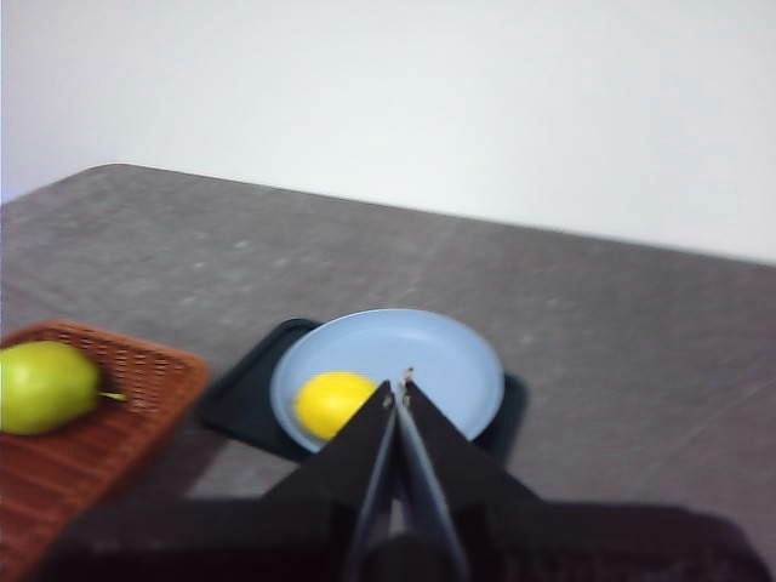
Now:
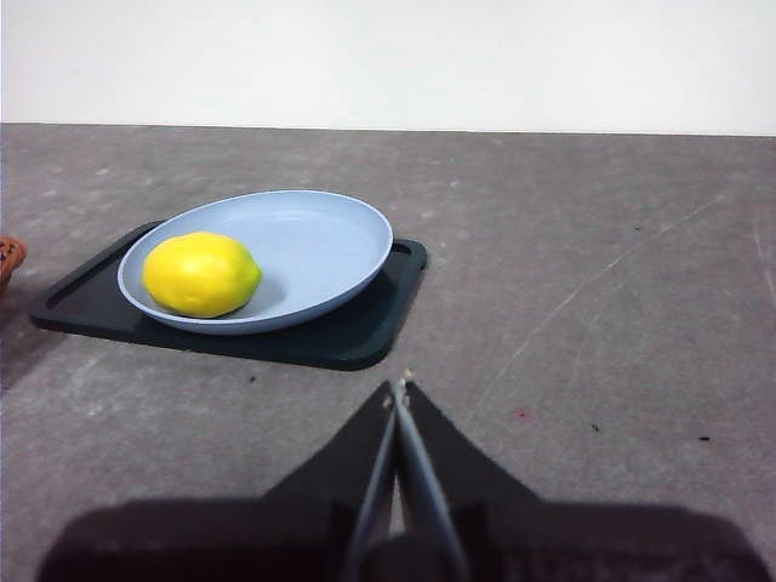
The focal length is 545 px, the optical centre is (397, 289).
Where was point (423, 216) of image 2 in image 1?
[523, 341]
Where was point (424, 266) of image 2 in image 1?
[523, 406]
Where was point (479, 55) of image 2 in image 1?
[588, 168]
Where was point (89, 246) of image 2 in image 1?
[237, 337]
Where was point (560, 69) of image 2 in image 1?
[666, 190]
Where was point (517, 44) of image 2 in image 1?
[626, 163]
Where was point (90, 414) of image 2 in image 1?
hidden
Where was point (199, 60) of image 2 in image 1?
[328, 140]
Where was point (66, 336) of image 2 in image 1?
[228, 440]
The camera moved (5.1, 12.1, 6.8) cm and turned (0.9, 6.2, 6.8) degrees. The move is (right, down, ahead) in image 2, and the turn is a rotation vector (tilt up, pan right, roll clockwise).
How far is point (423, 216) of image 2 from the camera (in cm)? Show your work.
In image 1: (523, 341)
Lens distortion: small
With the camera's turn undone = (523, 341) rotated by (-0.9, -6.2, -6.8) degrees = (468, 337)
Parallax in y = 337 - 216 = 121 px
Pixels from centre = 337 - 289 = 48 px
Depth = (focal length * move down - pixels from centre * move ahead) / parallax = (545 * 12.1 - 48 * 6.8) / 121 = (6594.5 - 326.4) / 121 = 6268.1 / 121 = 51.8 cm
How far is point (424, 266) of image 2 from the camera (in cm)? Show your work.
In image 1: (523, 406)
Lens distortion: small
With the camera's turn undone = (523, 406) rotated by (-0.9, -6.2, -6.8) degrees = (476, 400)
Parallax in y = 400 - 266 = 134 px
Pixels from centre = 400 - 289 = 111 px
Depth = (focal length * move down - pixels from centre * move ahead) / parallax = (545 * 12.1 - 111 * 6.8) / 134 = (6594.5 - 754.8) / 134 = 5839.7 / 134 = 43.6 cm
